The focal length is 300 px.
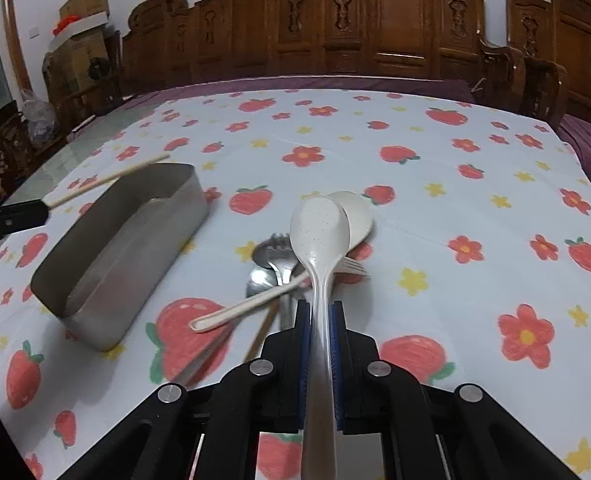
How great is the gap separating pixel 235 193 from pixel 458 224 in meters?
0.251

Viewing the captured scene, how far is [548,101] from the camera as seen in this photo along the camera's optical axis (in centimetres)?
48.0

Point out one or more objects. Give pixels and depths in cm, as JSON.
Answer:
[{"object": "tray", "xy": [82, 260], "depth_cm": 27.8}, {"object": "white speckled spoon", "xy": [320, 231], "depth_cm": 14.8}]

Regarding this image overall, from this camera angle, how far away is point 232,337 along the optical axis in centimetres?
21.2

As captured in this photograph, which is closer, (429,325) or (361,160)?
(429,325)

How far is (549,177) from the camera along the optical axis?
11.60 inches

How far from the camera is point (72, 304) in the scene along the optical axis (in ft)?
0.822

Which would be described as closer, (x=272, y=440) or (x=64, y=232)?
(x=272, y=440)

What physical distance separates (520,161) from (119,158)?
715 mm

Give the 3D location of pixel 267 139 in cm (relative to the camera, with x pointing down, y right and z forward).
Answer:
(-15.6, -4.5, 44.2)

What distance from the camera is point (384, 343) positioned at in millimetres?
191

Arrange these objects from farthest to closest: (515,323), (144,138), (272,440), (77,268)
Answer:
(144,138), (77,268), (515,323), (272,440)

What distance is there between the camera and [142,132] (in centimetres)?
59.7

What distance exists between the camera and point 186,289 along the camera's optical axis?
0.251 metres

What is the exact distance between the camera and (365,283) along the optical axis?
0.230 meters

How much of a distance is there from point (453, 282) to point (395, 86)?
0.941m

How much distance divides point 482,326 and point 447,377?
5.1 centimetres

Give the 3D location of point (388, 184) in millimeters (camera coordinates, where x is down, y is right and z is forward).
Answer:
(-64, 105, 320)
